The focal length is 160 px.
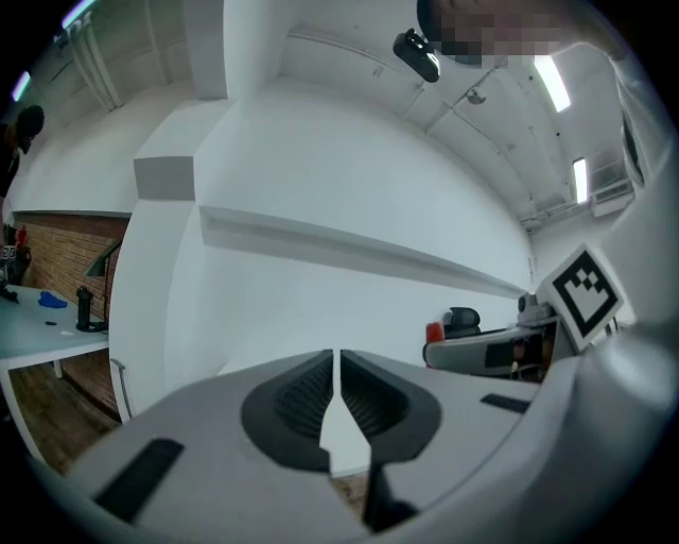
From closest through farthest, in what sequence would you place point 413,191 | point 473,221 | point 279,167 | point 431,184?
point 279,167, point 413,191, point 431,184, point 473,221

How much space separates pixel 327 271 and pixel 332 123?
106.2cm

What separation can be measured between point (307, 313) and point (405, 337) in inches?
25.94

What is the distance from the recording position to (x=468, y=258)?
111.0cm

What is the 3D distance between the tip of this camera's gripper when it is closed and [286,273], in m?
0.746

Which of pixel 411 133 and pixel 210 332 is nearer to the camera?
pixel 210 332

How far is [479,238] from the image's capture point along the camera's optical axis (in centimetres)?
124.3

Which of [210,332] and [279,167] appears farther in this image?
[279,167]

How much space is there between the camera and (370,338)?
34.88 inches

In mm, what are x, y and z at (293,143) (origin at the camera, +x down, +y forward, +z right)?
(-756, 774, -270)

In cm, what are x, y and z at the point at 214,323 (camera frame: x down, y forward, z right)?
(24.9, 64.6, -60.6)

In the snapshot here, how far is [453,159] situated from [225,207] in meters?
2.279

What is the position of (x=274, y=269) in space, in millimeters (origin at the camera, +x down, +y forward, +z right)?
(-16, 784, -333)

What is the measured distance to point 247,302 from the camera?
0.716 m

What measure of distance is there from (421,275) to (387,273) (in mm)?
307

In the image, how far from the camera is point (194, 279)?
622mm

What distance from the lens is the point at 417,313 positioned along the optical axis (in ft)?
3.357

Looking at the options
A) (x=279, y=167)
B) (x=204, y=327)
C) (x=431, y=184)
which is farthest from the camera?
(x=431, y=184)

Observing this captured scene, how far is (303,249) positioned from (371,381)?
825mm

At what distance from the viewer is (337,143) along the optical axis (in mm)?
876

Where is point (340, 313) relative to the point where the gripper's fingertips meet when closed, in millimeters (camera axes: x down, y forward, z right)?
(172, 743, -4)

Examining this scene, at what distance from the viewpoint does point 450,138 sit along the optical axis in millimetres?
1359

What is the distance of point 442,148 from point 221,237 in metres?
2.321

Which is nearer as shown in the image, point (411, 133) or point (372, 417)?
point (372, 417)

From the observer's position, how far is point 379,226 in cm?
84.9

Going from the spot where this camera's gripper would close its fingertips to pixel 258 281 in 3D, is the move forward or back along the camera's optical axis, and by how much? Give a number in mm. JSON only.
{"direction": "forward", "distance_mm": 640}

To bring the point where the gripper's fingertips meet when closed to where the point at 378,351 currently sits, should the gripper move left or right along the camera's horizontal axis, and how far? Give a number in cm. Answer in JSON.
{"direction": "right", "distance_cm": 22.4}
